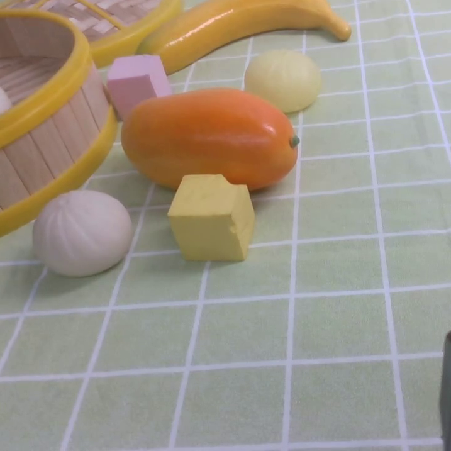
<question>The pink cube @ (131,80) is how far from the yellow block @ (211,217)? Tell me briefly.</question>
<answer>They're about 17.6 centimeters apart.</answer>
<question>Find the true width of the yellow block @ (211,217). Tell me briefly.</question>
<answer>I'd say 4.9 centimeters.</answer>
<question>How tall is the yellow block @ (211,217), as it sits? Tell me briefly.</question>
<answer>It's 3.4 centimeters tall.</answer>
